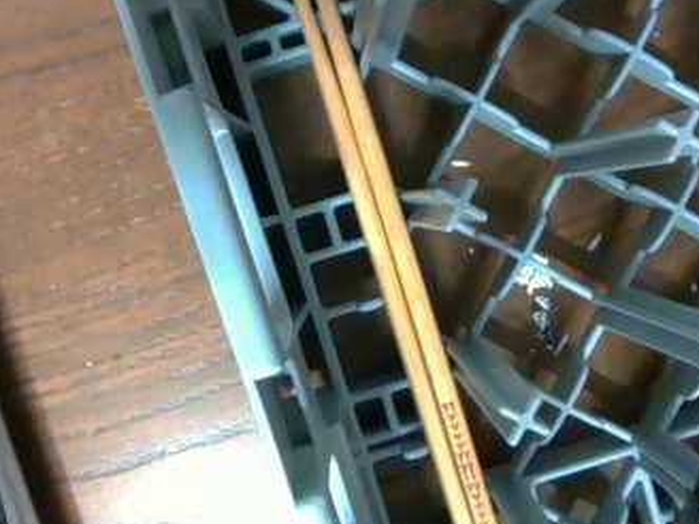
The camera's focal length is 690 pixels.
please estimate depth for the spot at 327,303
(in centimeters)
24.3cm

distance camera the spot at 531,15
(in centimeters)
22.5cm

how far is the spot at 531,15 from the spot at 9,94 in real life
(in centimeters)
18.3cm

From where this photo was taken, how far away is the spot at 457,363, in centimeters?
22.4cm

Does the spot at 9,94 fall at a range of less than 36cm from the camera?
yes

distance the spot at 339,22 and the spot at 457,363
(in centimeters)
11.7cm

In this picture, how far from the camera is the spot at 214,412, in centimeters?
25.7cm

